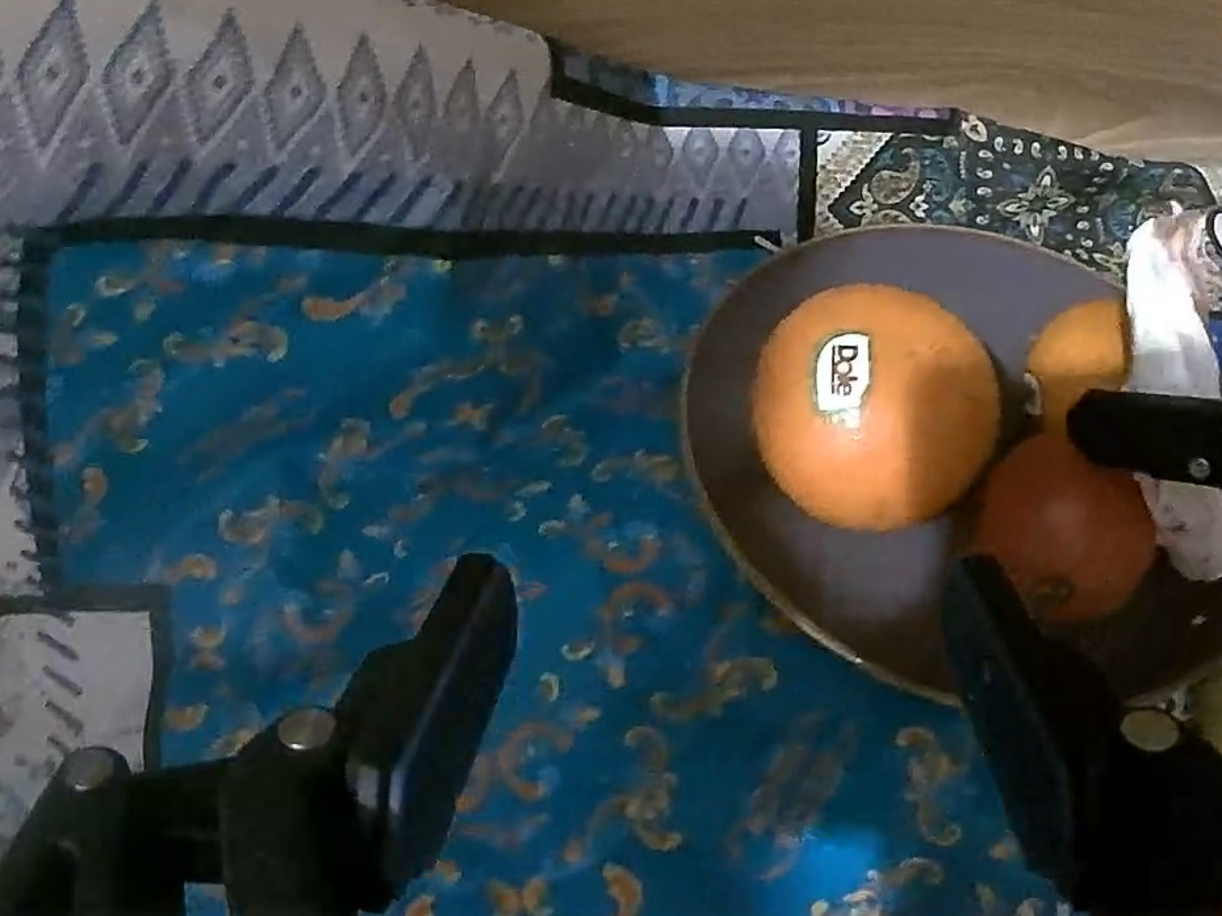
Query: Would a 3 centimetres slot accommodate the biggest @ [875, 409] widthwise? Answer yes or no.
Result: No.
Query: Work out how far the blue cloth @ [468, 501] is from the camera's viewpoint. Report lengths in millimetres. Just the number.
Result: 213
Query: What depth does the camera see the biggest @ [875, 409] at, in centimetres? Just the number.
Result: 18.7
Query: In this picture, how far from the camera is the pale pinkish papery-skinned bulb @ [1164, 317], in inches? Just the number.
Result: 6.1
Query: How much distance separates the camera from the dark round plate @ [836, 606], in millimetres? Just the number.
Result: 188
